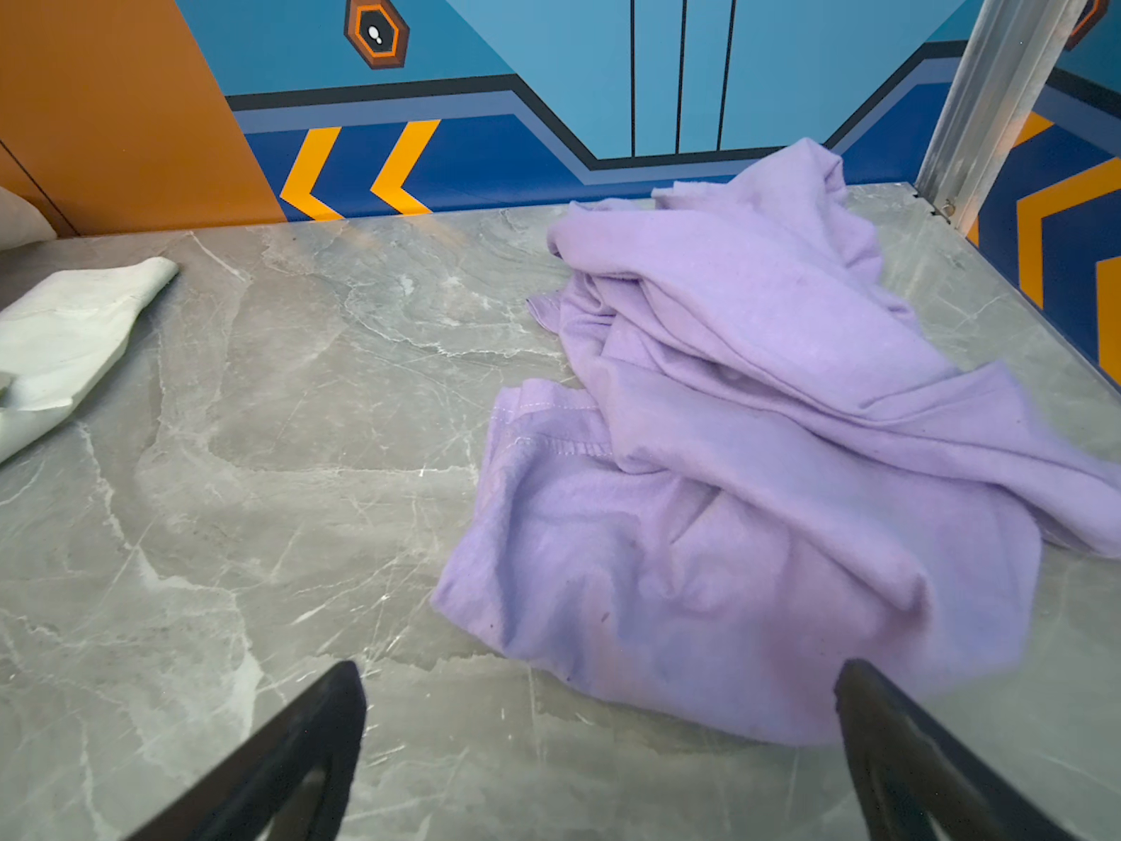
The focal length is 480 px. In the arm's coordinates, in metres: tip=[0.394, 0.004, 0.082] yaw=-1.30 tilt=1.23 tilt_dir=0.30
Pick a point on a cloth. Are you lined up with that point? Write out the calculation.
Cloth: pixel (787, 500)
Going straight down, the gripper lands at: (608, 760)
Offset right in the image ~ 0.058 m
Offset up in the image ~ 0.052 m
Image right, in the arm's axes = (cos(yaw), sin(yaw)) = (cos(-1.30), sin(-1.30)) = (0.267, -0.964)
Image up, in the arm's axes = (-sin(yaw), cos(yaw)) = (0.964, 0.267)
Move = offset right * image right + offset up * image up = 0.058 * (0.267, -0.964) + 0.052 * (0.964, 0.267) = (0.066, -0.042) m
Target = tip + move = (0.394, 0.004) + (0.066, -0.042) = (0.460, -0.038) m
Distance to move = sqrt(0.066**2 + (-0.042)**2) = 0.078 m
Lined up (within 0.02 m)? 0.078 >= 0.02, so no
